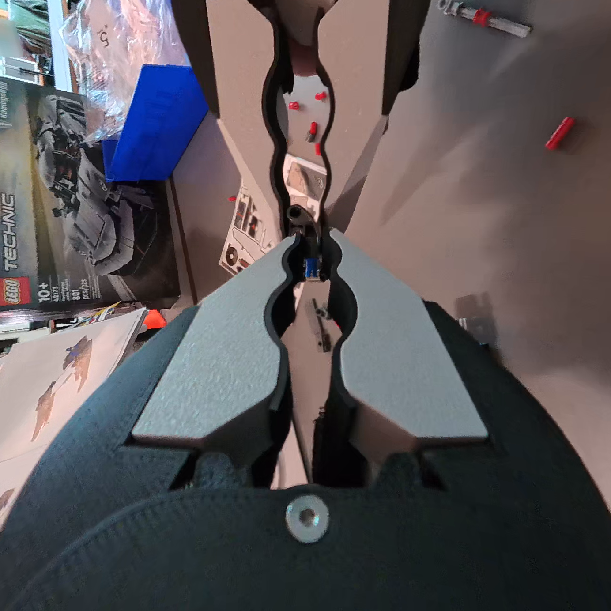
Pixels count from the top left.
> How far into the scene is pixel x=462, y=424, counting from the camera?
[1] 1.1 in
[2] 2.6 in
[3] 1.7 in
2
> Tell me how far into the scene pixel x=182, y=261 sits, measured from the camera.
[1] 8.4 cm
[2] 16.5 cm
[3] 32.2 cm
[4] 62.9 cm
4
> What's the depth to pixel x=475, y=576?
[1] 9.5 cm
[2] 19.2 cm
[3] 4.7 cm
3
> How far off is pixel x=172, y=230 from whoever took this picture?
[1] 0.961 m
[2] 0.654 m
2
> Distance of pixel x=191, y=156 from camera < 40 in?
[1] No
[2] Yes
2
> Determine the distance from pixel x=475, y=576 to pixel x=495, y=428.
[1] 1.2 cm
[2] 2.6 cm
2
